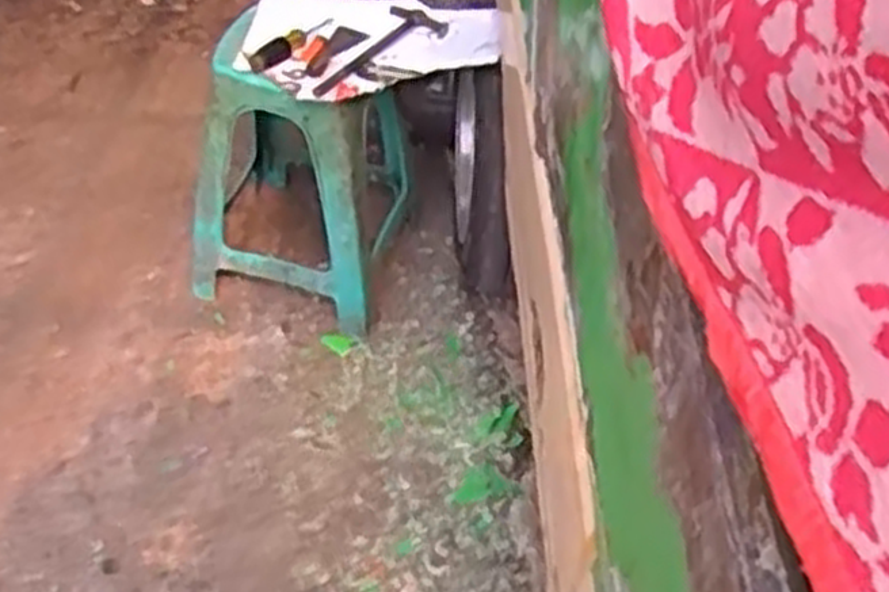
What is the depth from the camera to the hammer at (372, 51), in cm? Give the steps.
Opposite edges: (313, 90), (448, 24)
Physical size across the view ~ 23.1 cm
Size in the image = sqrt((448 - 313)**2 + (90 - 24)**2) = 150 px
Focal length ~ 1080 px
Depth = focal length * physical size / size in the image = 1080 * 23.1 / 150 = 166.3 cm
